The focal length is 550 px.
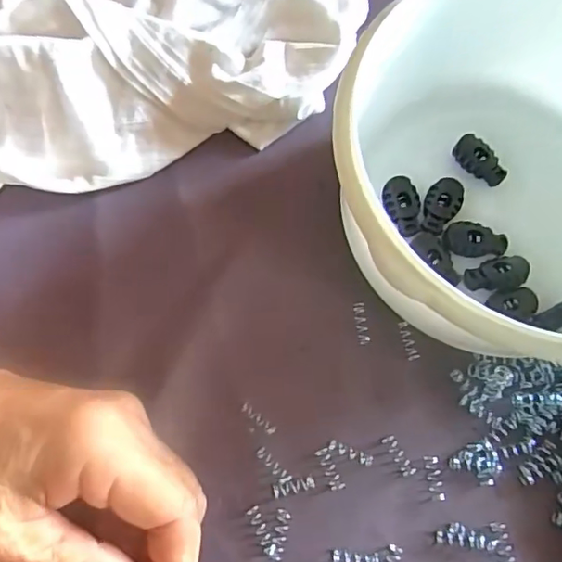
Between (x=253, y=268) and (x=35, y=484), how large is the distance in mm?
125

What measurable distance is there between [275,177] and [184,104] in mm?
56

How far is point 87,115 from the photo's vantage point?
0.839 ft

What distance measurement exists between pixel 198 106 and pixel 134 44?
4.1 cm

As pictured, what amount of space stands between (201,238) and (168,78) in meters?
0.077

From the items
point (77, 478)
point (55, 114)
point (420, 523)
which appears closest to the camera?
point (77, 478)

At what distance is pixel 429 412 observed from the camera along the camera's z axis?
0.243 m

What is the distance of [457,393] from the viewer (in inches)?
9.60

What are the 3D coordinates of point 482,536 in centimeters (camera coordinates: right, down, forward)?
(8.4, 10.6, 22.6)

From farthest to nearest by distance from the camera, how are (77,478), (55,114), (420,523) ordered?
1. (55,114)
2. (420,523)
3. (77,478)

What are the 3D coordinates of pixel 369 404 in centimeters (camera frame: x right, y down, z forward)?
(3.9, 5.5, 24.3)

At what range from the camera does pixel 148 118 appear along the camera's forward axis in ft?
0.864

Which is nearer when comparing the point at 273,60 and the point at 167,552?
the point at 167,552

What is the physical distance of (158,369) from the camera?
0.241 meters

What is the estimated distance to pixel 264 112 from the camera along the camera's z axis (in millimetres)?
266

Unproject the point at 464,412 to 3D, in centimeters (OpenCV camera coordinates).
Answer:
(8.1, 5.8, 24.2)

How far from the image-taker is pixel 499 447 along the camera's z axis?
0.778 ft

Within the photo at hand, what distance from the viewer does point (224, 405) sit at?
240 millimetres

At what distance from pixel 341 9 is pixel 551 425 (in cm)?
21.7

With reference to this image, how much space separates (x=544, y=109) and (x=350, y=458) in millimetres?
196

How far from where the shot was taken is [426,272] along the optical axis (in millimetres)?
183

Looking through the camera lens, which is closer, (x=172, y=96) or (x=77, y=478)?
(x=77, y=478)

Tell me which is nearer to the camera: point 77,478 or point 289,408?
point 77,478
